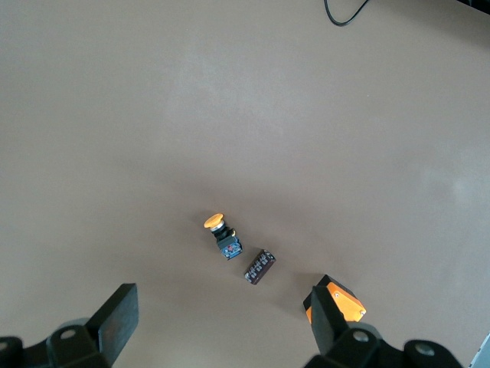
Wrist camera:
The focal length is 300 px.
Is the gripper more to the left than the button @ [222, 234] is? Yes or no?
No

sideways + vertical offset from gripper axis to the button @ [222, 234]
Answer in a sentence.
Go 29 millimetres to the left and 69 millimetres down.

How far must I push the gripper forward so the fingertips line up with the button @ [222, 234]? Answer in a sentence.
That'd be 357 millimetres.

